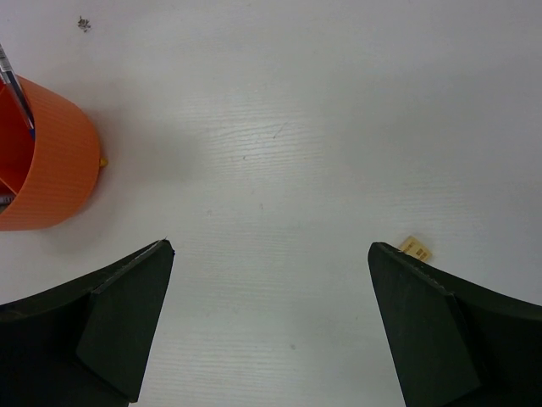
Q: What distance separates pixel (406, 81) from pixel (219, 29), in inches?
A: 7.6 in
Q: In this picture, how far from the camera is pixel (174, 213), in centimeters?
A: 33.8 cm
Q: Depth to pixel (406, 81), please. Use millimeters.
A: 296 mm
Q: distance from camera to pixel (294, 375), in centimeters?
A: 29.9 cm
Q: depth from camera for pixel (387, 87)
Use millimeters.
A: 300 mm
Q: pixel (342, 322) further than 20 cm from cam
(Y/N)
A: Y
